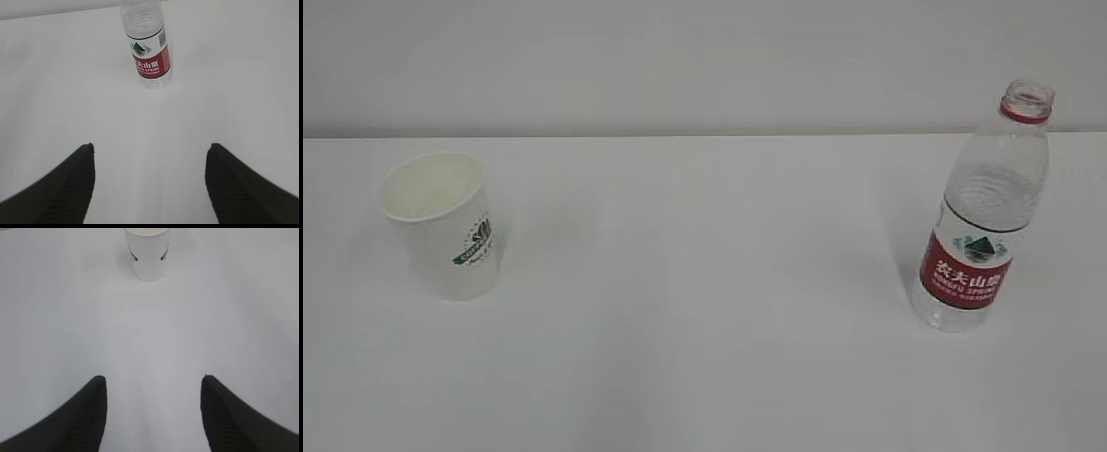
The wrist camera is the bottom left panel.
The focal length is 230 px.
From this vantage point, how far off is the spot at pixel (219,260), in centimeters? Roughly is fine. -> Roughly 47 cm.
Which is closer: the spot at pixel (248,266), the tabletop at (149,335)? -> The tabletop at (149,335).
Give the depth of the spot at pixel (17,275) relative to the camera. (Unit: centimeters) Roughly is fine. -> Roughly 48 cm.
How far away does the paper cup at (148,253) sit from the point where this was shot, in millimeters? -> Roughly 379 mm.
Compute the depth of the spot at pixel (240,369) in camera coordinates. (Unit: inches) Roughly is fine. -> Roughly 14 in.
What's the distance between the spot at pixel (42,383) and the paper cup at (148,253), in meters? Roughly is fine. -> Roughly 0.27 m.
